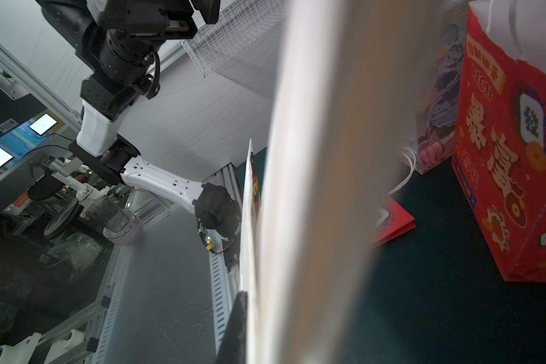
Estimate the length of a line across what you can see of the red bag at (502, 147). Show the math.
Physical size ≈ 27.8 cm
Edges: (502, 49), (502, 276)
Apparent size = 276 - 49 = 227 px
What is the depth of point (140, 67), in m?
0.308
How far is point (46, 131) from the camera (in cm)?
77.0
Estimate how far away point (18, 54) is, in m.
0.575
